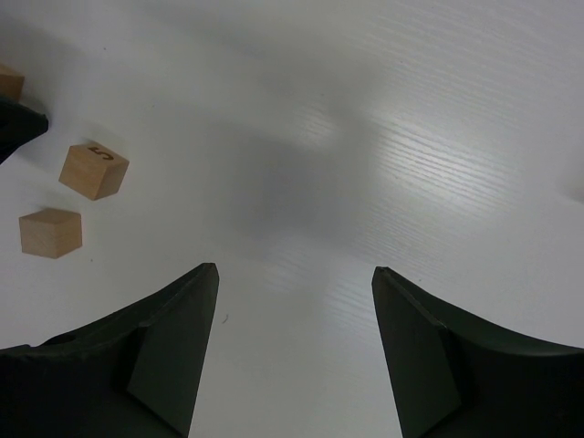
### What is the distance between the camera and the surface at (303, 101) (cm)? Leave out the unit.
24.9

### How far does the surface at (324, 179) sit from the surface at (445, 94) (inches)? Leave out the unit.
3.9

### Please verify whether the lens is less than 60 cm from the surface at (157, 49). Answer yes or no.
yes

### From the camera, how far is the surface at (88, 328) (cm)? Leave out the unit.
8.3

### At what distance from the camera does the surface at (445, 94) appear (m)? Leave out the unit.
0.238

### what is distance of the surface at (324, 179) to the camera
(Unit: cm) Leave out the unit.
26.3

